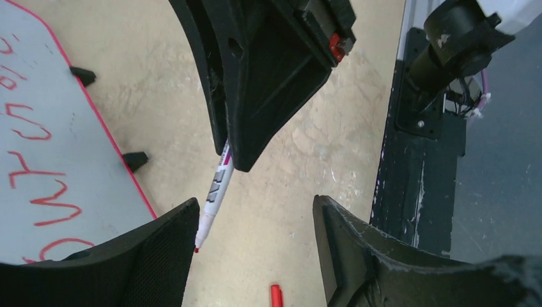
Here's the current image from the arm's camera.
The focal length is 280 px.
- How far away does point (215, 53) sit from the point where this was shot?
[1] 4.2 centimeters
[2] 7.6 centimeters
[3] 13.9 centimeters
- 3
- Point (61, 205) — depth?
[1] 11.3 centimeters
[2] 48.5 centimeters
[3] 23.4 centimeters
[4] 5.5 centimeters
- 3
- Please tell me whether point (14, 88) or point (502, 236) is farther from the camera.
[1] point (14, 88)
[2] point (502, 236)
- 2
- What depth does the camera see point (394, 227) at?
[1] 80.7 centimeters
[2] 176.9 centimeters
[3] 36.9 centimeters
[4] 387.4 centimeters
- 3
- What's the distance from my viewpoint to point (280, 110)?
[1] 15.4 centimeters
[2] 26.6 centimeters
- 1
- Range to point (490, 219)?
[1] 38.0 centimeters
[2] 68.7 centimeters
[3] 124.2 centimeters
[4] 224.6 centimeters
- 1
- Not the pixel distance, the real one: how far is point (394, 227) from point (14, 88)?
[1] 46.0 centimeters
[2] 98.4 centimeters
- 1
- What is the distance between point (280, 110) and point (502, 236), measured point to point?
[1] 40.3 centimeters
[2] 19.1 centimeters
[3] 9.0 centimeters
- 1
